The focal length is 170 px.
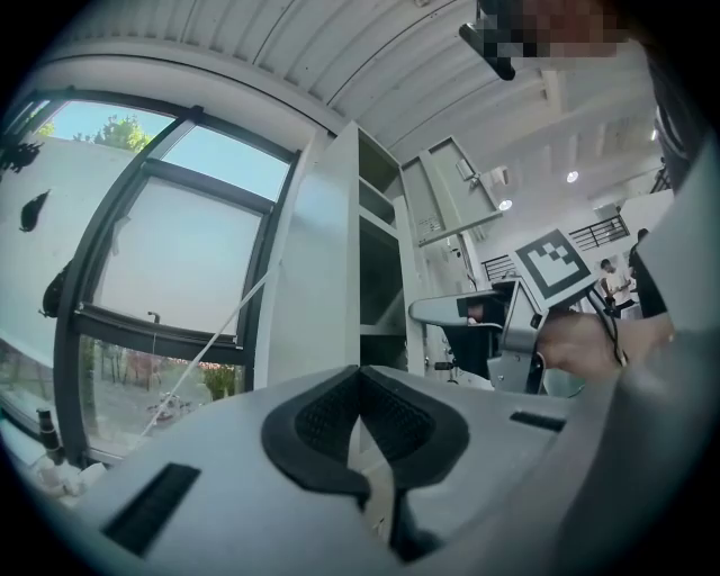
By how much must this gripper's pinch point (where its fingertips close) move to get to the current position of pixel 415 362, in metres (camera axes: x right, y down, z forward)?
(0.063, 0.046, 0.090)

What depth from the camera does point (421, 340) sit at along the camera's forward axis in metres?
0.20

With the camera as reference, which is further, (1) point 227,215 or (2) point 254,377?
(1) point 227,215

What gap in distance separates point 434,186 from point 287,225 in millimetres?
658

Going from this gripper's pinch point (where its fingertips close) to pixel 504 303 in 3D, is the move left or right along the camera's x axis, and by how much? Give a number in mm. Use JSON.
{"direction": "right", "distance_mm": 123}

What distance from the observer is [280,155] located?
113.6cm

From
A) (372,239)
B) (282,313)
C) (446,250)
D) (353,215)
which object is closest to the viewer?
(353,215)

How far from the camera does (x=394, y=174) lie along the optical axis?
67.6cm

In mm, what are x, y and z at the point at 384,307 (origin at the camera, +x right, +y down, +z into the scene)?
(83, 79, 566)

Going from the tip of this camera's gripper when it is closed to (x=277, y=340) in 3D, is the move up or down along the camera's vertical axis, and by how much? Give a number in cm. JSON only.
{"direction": "down", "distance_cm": 10.9}

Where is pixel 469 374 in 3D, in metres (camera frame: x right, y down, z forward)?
(0.439, 0.359, 0.565)

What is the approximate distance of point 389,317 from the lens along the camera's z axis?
53.9cm

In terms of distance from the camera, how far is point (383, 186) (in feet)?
2.39

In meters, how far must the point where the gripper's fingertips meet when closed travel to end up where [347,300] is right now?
0.15

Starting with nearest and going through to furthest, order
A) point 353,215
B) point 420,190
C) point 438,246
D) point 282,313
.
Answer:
point 353,215 → point 282,313 → point 420,190 → point 438,246

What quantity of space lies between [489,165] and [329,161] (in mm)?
1803

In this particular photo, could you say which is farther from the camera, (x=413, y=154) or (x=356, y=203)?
(x=413, y=154)

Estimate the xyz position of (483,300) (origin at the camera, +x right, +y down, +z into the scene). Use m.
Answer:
(0.117, 0.016, 0.140)

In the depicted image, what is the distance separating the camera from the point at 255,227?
902 millimetres

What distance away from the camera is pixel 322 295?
30.5 cm

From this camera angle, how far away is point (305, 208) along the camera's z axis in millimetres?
544

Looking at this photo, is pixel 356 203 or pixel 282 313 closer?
pixel 356 203

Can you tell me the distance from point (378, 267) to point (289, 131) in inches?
53.89

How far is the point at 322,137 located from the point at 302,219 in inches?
41.82

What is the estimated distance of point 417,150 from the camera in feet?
4.79

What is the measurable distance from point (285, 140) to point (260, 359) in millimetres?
1569

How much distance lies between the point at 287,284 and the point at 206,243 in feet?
2.10
